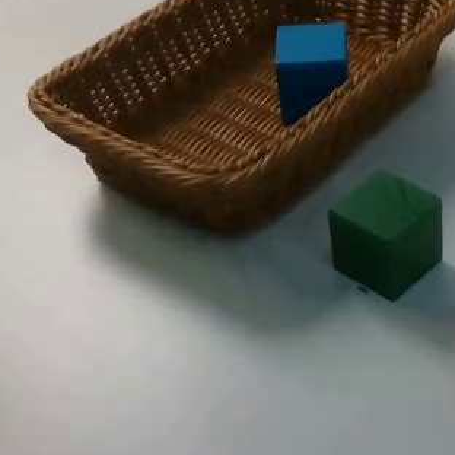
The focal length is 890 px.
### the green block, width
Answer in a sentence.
The span of the green block from edge to edge is 2.9 inches.

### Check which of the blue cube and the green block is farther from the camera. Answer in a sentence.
Of the pair the blue cube and the green block, the one farther out is the blue cube.

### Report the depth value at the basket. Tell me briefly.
The basket lies at roughly 26.5 inches from the camera.

